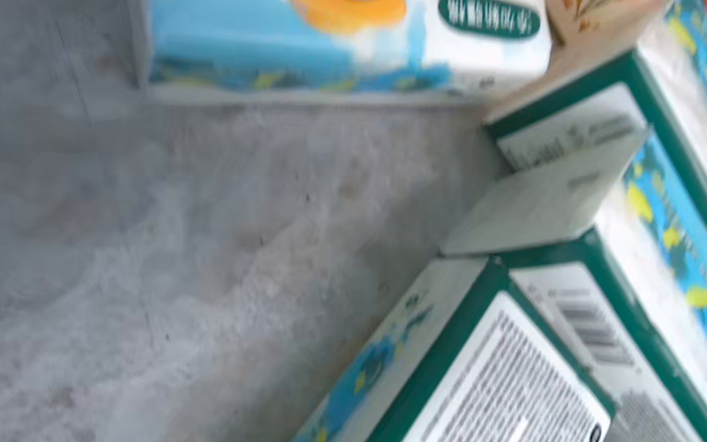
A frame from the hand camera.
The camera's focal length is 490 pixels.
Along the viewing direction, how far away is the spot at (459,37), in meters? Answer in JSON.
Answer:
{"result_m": 0.172}
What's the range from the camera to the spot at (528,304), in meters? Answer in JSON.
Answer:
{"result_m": 0.168}
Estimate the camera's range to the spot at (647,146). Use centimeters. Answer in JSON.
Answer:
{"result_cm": 15.6}
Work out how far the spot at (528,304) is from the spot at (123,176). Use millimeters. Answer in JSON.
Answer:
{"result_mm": 143}
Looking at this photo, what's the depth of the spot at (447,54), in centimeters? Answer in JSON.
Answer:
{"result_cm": 17.1}
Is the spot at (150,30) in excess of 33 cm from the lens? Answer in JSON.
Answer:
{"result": false}
